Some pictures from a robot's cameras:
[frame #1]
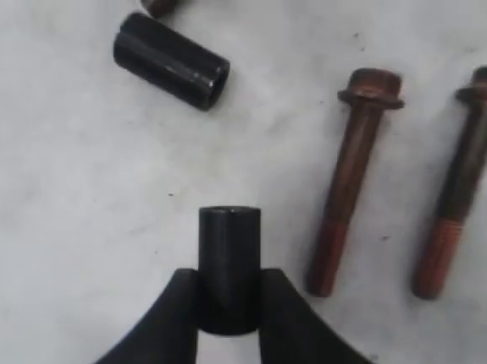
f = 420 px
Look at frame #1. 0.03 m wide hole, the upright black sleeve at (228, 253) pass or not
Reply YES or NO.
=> YES
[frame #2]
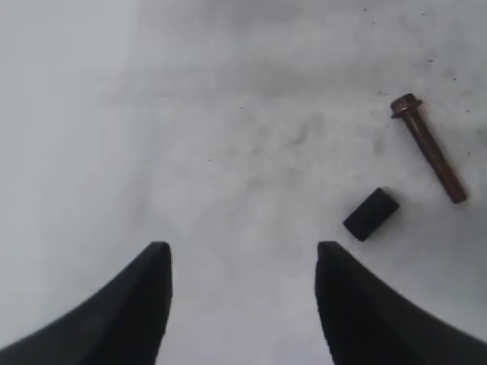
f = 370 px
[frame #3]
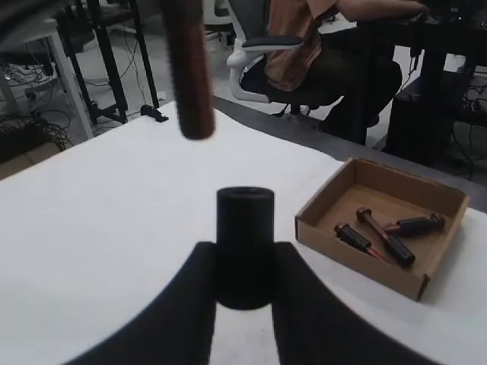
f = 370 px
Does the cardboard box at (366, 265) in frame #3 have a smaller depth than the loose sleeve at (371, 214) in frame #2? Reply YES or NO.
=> NO
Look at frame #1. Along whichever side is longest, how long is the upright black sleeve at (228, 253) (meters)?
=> 0.034
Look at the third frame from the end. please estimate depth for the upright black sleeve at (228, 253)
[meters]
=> 0.111
